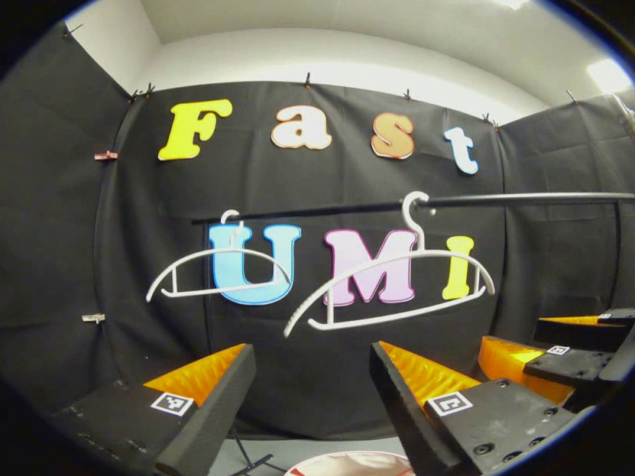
Looking at this photo, what's the depth of the dark rail at [435, 201]? -> I'd estimate 31.5 cm.
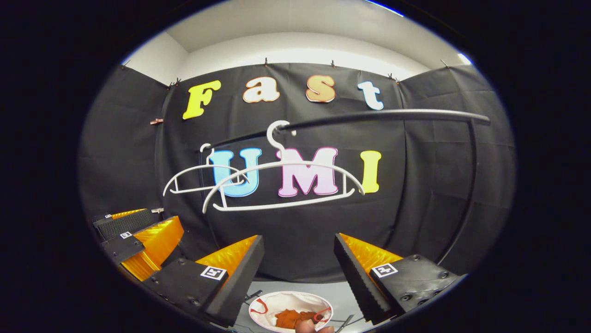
Looking at this photo, what's the depth of point [188, 256]? -> I'd estimate 72.6 cm.
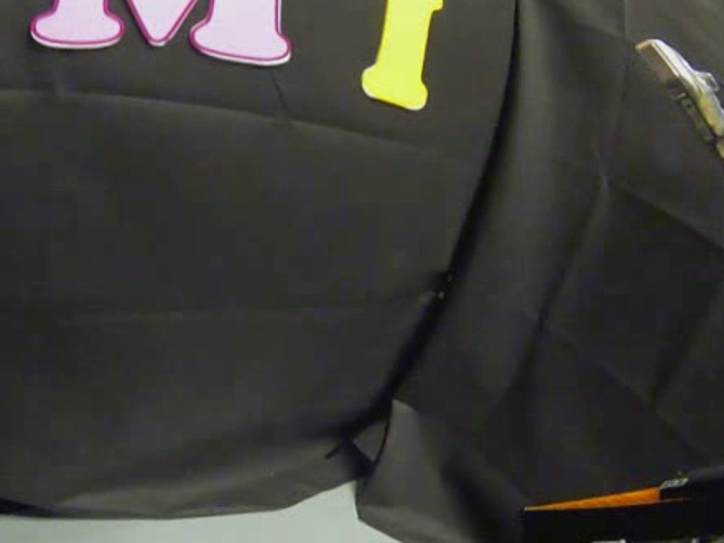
Looking at this photo, what's the depth of point [120, 494]? -> I'd estimate 89.4 cm.
